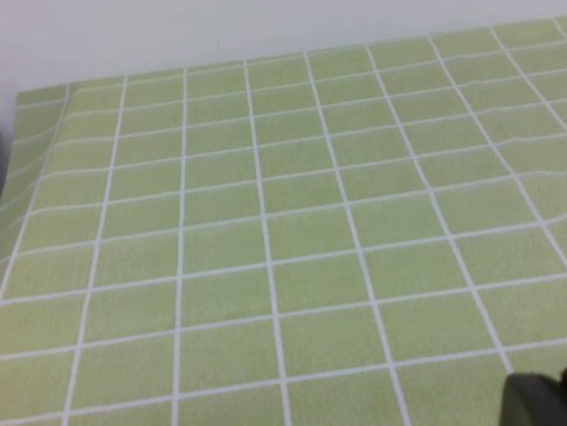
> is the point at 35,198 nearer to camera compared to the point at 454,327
No.
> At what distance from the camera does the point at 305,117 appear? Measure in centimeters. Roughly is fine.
It's roughly 62 centimeters from the lens.
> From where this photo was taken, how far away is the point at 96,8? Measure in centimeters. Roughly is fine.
That's 66 centimeters.
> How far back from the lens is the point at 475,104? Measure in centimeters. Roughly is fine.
The depth is 61 centimeters.
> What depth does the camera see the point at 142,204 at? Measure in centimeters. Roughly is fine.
Roughly 54 centimeters from the viewpoint.
